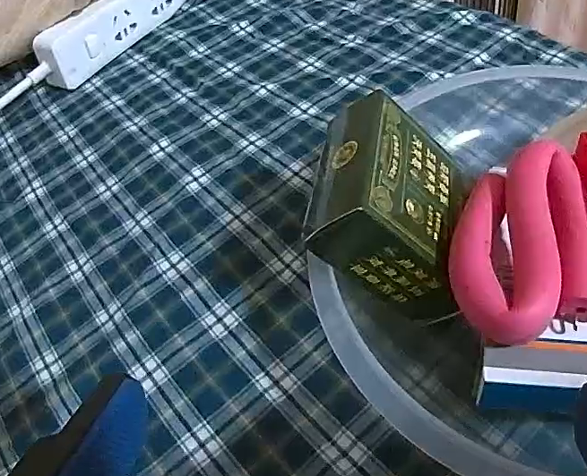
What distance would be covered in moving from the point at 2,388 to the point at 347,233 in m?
0.174

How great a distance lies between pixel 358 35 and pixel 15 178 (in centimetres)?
24.9

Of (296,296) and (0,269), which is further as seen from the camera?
(0,269)

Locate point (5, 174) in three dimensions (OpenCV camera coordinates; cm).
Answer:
(-18.9, -3.9, 32.6)

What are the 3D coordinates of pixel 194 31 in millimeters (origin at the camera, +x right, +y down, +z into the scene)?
(-79, -157, 400)

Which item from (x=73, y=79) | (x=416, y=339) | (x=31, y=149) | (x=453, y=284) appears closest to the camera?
(x=453, y=284)

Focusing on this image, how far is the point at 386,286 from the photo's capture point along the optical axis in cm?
19.6

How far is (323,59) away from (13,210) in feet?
0.718

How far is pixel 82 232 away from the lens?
0.916 ft

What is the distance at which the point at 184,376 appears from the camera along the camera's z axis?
21.7 cm

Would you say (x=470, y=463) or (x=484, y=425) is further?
(x=484, y=425)

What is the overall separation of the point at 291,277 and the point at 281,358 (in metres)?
0.039

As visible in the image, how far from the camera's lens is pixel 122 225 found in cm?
27.8

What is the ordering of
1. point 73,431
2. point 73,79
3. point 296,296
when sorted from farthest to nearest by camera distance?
point 73,79 > point 296,296 > point 73,431

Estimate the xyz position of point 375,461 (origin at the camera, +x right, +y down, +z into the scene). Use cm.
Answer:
(2.8, 7.9, 18.2)

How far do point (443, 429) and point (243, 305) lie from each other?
10.9 cm

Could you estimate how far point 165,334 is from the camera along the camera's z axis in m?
0.230

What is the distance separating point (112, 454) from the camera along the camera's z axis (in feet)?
0.300

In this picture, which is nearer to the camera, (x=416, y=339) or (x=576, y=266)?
(x=576, y=266)

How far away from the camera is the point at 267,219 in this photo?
0.264 m

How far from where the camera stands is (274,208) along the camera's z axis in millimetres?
268

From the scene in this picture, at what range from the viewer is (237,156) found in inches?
11.70

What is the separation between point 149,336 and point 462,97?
0.628 ft
